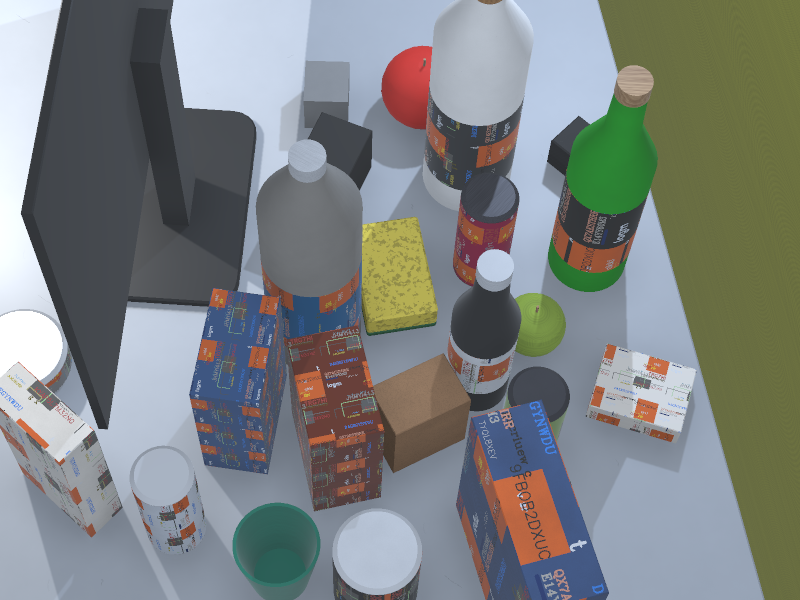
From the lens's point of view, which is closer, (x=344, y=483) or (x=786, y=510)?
(x=344, y=483)

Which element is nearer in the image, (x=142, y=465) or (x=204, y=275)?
(x=142, y=465)

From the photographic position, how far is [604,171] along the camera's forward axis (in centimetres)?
138.2

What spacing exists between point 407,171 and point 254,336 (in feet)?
1.104

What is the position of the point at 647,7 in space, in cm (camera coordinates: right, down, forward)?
(34.1, -40.3, 222.0)

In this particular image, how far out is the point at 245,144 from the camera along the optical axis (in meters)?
1.613

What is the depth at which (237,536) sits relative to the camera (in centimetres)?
135.1

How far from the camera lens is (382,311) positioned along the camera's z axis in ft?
4.940

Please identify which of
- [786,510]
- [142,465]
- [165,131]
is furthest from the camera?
[786,510]

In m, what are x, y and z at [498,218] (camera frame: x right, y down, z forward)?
(0.088, -0.073, 1.441)

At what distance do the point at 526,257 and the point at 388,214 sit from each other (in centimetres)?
14.3

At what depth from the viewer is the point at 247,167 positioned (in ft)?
5.251

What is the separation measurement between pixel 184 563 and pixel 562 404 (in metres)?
0.364

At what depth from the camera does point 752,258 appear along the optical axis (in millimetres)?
1922

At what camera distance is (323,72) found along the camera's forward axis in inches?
63.33

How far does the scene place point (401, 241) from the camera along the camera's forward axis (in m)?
1.540

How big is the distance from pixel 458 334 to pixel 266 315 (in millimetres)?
165

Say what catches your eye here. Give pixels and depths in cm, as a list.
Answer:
- box (336, 417): 132.2 cm
